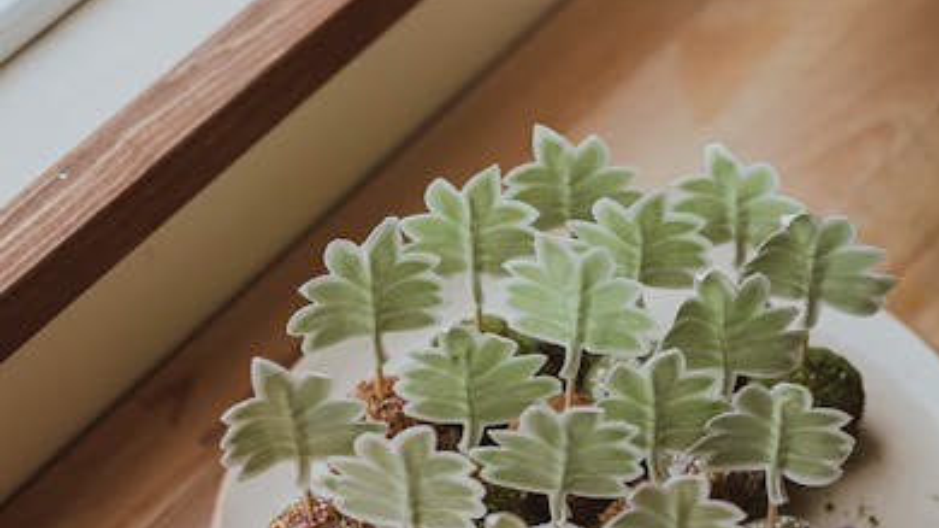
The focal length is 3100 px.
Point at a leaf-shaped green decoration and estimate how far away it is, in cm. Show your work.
Location: (562, 456)
Edges: (473, 454), (639, 456)
Span in the image = sqrt((639 - 473)**2 + (456 - 454)**2) = 166 px
True span ~ 4.5 cm
Depth = focal length * true span / span in the image = 3100 * 4.5 / 166 = 84.0 cm
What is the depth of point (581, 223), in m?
0.894
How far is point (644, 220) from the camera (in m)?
0.888
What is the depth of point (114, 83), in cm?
95.7
